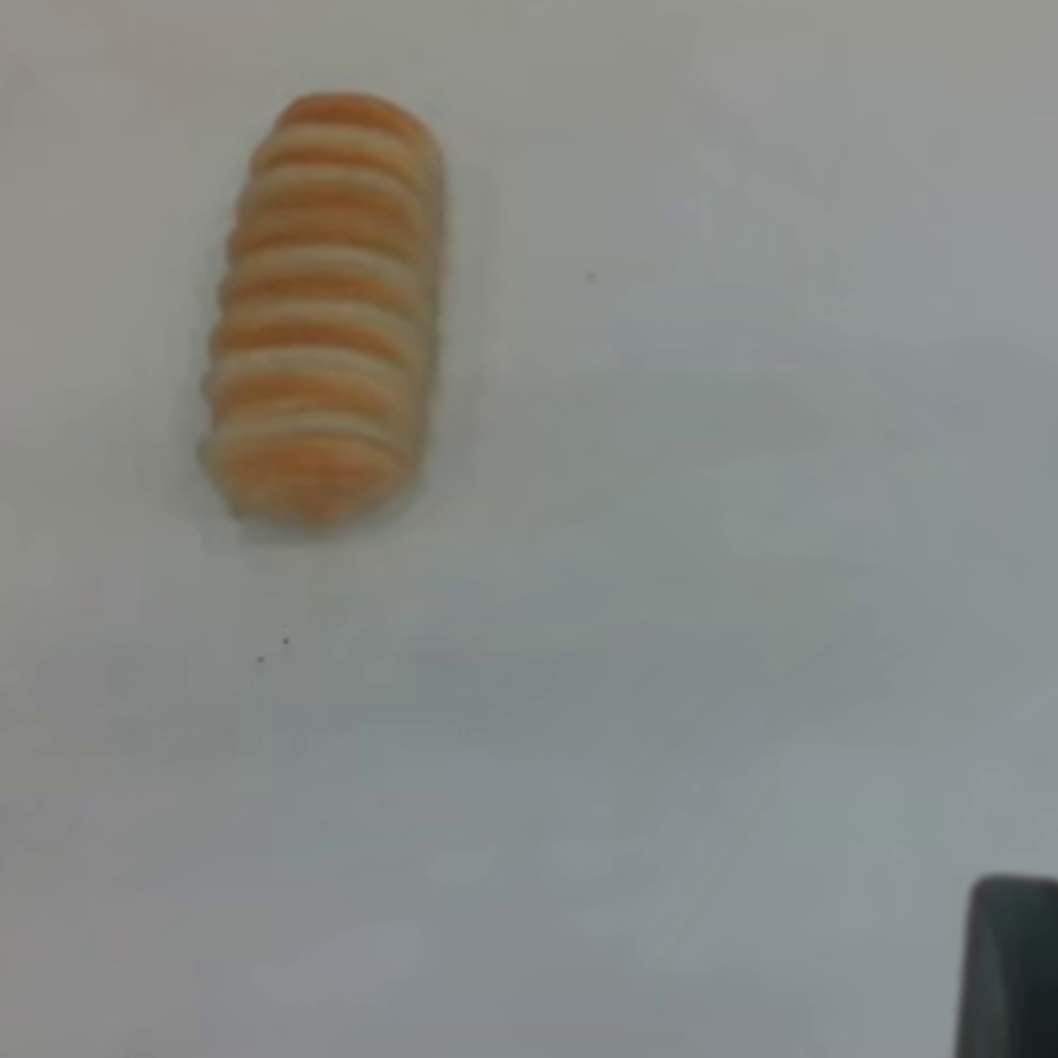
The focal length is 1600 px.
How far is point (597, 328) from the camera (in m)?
0.511
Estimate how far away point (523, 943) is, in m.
0.422
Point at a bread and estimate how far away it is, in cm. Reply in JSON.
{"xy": [323, 310], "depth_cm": 46.3}
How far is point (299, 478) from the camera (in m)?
0.449
